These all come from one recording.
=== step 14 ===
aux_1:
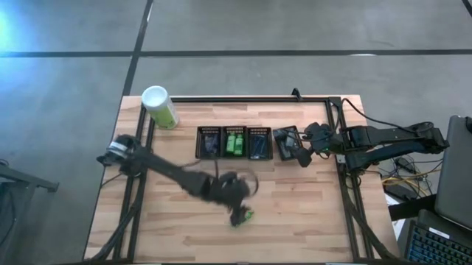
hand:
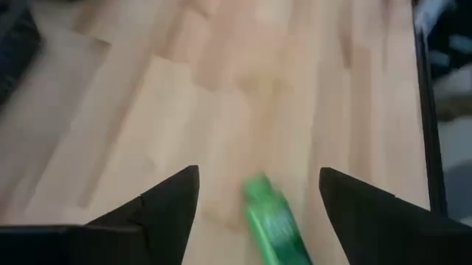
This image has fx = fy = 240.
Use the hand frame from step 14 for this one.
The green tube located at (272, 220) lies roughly 0.100 metres from the fingertips.
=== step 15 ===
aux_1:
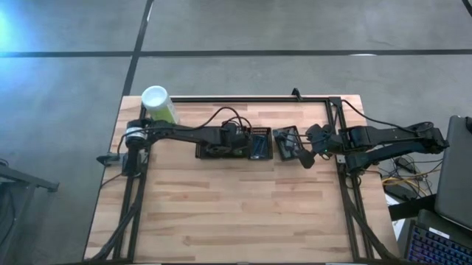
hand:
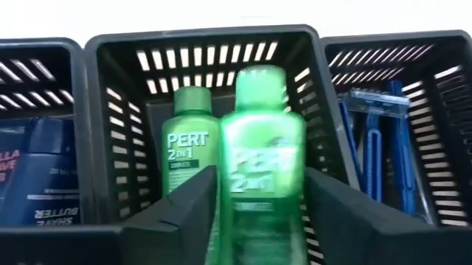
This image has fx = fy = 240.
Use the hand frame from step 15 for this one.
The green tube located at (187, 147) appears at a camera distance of 0.135 metres.
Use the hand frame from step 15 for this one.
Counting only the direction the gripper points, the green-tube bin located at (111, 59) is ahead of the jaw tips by 0.024 metres.
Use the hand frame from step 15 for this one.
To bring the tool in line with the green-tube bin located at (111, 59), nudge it left.
